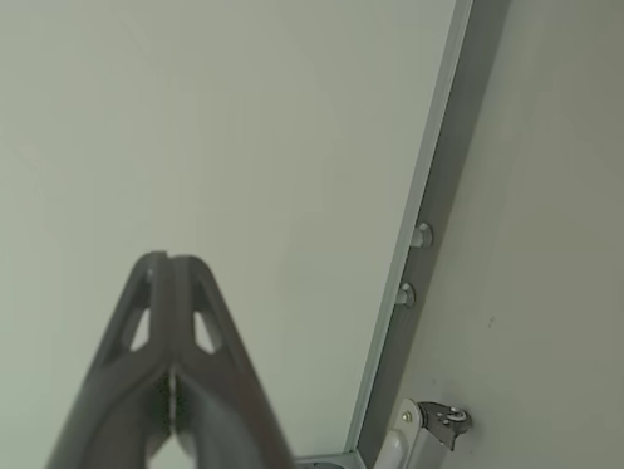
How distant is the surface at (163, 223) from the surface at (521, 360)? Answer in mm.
Approximately 448 mm

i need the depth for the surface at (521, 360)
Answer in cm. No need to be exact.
Approximately 80 cm

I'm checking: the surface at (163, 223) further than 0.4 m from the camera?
Yes

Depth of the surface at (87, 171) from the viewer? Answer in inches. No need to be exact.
Approximately 27 in

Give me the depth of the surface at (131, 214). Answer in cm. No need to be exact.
Approximately 74 cm

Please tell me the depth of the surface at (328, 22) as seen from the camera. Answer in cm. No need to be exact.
Approximately 72 cm

